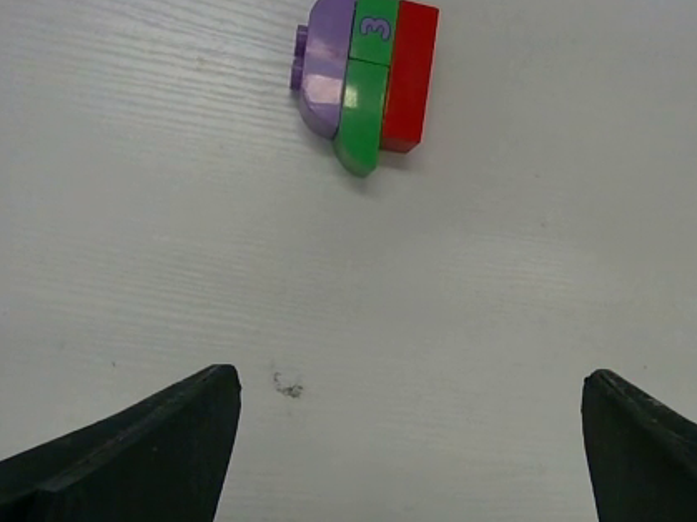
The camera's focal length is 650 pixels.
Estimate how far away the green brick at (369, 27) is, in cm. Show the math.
Real span ≈ 1.8 cm
Opposite edges: (353, 25), (394, 30)
Span in pixels = √((394 − 353)² + (30 − 25)²) = 41 px
Depth = focal length × real span ÷ span in pixels = 650 × 1.8 ÷ 41 = 28.5 cm
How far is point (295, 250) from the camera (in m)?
0.32
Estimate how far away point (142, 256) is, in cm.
30.2
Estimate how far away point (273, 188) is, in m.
0.31
